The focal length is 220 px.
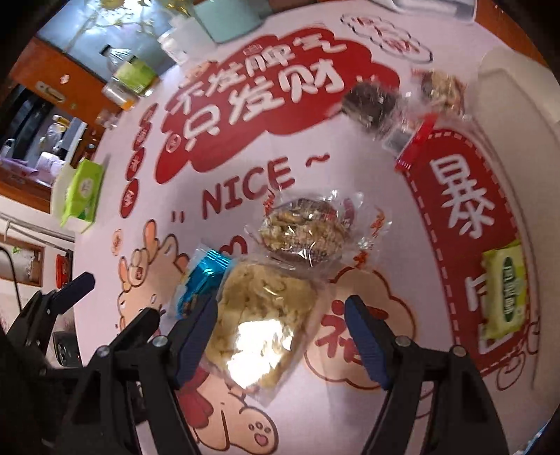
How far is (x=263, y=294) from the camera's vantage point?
0.120m

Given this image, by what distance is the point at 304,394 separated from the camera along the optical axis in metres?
0.125

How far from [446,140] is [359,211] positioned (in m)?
0.106

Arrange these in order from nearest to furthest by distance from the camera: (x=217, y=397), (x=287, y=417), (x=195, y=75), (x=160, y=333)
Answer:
1. (x=287, y=417)
2. (x=217, y=397)
3. (x=160, y=333)
4. (x=195, y=75)

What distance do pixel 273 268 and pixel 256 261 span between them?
0.039 ft

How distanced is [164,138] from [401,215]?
306 millimetres

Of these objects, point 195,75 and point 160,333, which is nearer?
point 160,333

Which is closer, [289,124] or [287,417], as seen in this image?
[287,417]

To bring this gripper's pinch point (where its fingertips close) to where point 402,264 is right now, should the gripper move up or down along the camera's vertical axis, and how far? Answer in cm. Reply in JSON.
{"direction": "up", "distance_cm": 2.1}

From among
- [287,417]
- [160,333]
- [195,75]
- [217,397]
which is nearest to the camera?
[287,417]

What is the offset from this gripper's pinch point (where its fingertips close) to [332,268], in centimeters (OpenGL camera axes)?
(3.3, 1.8, -0.9)

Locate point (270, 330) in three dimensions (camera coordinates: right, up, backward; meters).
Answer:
(-0.006, -0.052, -0.116)

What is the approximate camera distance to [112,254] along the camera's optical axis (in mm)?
239

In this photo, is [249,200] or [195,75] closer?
[249,200]

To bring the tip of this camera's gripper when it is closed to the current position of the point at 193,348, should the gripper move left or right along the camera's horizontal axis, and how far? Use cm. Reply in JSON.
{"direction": "left", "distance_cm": 3.9}

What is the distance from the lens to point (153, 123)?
11.07 inches

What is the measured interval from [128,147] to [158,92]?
14.6 centimetres

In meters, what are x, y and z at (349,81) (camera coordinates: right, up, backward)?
(0.071, 0.164, -0.166)

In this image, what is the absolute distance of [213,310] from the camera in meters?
0.110

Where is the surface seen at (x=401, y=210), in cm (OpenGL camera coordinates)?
(8.3, 2.1, -13.0)

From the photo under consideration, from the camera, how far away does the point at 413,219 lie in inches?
4.94

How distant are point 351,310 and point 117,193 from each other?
14.38 inches

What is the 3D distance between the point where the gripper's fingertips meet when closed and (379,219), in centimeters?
8.3

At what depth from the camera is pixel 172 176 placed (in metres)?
0.217

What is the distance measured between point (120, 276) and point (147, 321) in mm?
172

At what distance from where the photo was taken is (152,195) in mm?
225

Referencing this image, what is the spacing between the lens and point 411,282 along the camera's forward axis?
118mm
